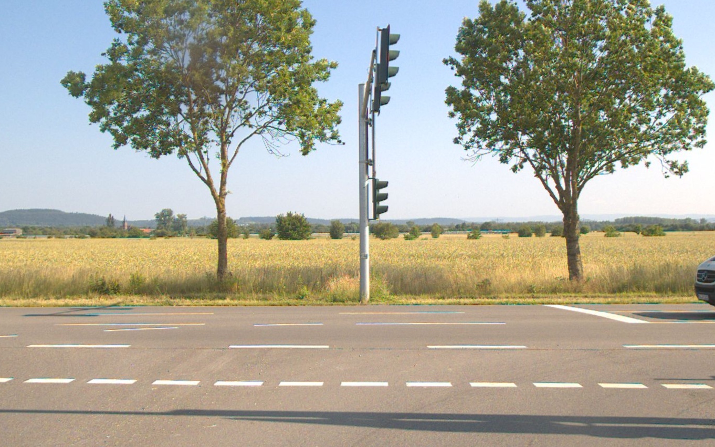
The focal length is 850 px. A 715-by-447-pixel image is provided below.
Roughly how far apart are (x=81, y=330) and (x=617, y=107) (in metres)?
25.3

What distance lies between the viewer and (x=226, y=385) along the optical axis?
9.10 m

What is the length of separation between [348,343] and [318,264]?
28.3 meters

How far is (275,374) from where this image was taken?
997 cm

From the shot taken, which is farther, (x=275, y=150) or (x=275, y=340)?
(x=275, y=150)

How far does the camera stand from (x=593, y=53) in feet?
118

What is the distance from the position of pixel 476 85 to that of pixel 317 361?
1072 inches

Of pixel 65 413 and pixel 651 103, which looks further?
pixel 651 103

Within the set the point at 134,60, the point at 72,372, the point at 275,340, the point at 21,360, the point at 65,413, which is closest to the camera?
the point at 65,413

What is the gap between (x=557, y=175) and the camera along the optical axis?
117ft

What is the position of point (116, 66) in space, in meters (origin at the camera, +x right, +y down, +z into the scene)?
(-9.10, -5.64, 32.17)

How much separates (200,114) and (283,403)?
2988 centimetres

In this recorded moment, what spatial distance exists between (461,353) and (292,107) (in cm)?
2005

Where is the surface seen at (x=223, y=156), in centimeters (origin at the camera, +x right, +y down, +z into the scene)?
(-527, -250, 3346)

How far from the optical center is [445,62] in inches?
1323

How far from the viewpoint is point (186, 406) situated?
26.1ft

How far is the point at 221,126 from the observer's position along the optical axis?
3337 cm

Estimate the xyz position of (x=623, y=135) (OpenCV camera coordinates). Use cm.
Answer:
(1038, -326, 3311)

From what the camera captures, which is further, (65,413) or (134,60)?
(134,60)

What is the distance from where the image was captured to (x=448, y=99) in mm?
35196

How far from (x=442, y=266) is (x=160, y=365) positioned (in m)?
30.3

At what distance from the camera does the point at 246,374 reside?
32.6 feet

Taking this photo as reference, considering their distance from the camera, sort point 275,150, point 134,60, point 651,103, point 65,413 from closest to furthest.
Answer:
point 65,413
point 134,60
point 275,150
point 651,103
